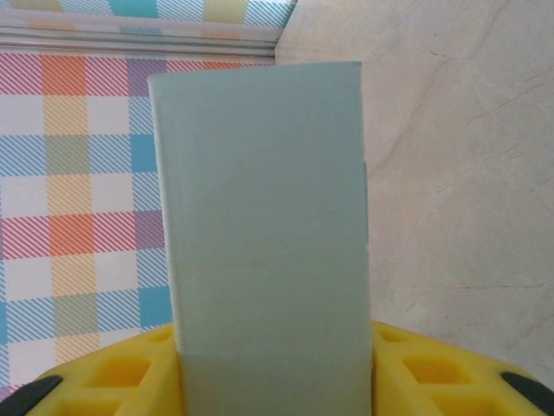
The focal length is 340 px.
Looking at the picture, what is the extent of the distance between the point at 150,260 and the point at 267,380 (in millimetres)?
754

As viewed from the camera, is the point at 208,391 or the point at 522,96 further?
the point at 522,96

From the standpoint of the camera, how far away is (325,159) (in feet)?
0.222

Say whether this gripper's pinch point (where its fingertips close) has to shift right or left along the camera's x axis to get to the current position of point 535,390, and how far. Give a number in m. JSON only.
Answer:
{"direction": "right", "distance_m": 0.043}

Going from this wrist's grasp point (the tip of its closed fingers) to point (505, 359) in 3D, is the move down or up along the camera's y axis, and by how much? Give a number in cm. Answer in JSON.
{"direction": "down", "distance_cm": 6.9}

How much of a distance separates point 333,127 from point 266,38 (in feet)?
2.700

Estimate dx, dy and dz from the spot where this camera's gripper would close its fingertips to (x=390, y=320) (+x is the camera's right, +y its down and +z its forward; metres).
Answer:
(0.129, 0.087, 0.281)

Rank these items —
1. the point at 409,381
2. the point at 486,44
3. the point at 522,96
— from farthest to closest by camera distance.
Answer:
the point at 486,44, the point at 522,96, the point at 409,381

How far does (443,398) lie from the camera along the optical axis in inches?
2.25

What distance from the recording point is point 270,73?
0.065 m

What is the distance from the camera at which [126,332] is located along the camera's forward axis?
2.473 feet

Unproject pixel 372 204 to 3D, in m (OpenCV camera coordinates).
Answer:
(0.117, -0.005, 0.398)

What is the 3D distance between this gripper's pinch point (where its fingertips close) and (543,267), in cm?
19.8

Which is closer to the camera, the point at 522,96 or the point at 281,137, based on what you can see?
the point at 281,137

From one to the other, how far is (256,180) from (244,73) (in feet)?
0.068

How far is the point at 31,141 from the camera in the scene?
72.3 cm

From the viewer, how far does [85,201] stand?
743 mm

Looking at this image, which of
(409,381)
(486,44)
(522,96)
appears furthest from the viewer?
(486,44)

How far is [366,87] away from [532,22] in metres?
0.201

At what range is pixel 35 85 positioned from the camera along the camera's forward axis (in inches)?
28.64

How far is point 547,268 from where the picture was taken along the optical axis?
0.665 feet

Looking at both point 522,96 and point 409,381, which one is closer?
point 409,381

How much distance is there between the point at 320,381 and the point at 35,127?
86.1cm

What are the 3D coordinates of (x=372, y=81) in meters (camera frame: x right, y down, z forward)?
(0.113, -0.145, 0.383)

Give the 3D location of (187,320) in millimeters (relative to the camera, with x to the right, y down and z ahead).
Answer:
(-18, 24, 72)

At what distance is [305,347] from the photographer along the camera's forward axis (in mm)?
72

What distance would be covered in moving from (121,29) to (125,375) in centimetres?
83.7
